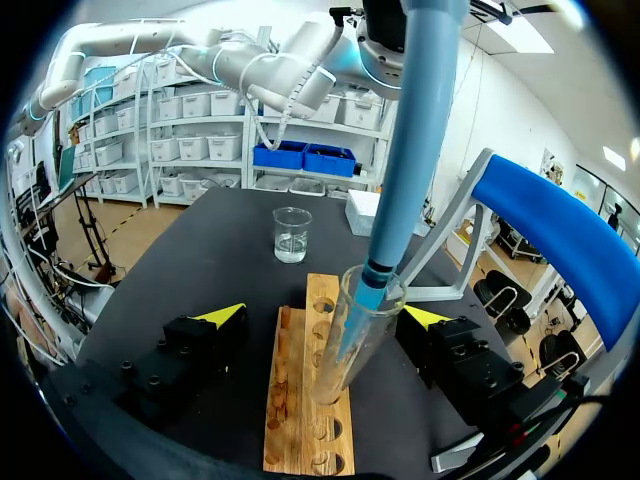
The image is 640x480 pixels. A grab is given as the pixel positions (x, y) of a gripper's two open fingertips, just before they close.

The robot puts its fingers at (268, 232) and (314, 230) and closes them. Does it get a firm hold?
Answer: Yes

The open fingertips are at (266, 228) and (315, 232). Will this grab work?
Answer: Yes

